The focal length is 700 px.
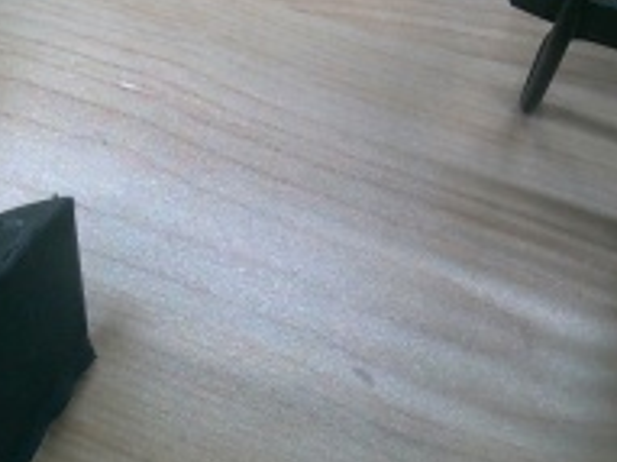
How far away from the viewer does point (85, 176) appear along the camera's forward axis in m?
0.113

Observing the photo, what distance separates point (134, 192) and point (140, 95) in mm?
19

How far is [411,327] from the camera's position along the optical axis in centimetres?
10.1

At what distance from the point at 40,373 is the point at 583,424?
6.9cm

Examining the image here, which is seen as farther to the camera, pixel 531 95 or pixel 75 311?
pixel 531 95

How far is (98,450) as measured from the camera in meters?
0.095

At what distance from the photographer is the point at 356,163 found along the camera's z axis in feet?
0.370

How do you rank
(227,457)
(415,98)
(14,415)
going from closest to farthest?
1. (14,415)
2. (227,457)
3. (415,98)

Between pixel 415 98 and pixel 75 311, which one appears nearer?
pixel 75 311

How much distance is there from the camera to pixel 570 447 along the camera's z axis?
0.308 feet

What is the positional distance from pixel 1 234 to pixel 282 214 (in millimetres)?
44

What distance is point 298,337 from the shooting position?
0.101m

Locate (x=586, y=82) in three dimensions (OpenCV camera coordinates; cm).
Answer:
(4.8, -2.6, 11.8)

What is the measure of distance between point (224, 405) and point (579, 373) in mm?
49

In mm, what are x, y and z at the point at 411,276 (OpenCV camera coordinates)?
(15, 7, 105)

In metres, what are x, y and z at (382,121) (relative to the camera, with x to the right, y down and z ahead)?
(0.012, -0.018, 0.116)

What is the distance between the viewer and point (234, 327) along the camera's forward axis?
0.335 ft

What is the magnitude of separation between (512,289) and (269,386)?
0.124 feet

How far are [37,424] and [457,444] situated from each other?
0.172ft

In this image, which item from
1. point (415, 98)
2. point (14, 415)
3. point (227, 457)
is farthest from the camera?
point (415, 98)

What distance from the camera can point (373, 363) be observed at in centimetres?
9.9

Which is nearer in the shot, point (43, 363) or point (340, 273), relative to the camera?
point (43, 363)

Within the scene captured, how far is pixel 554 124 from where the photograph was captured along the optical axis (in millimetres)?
115
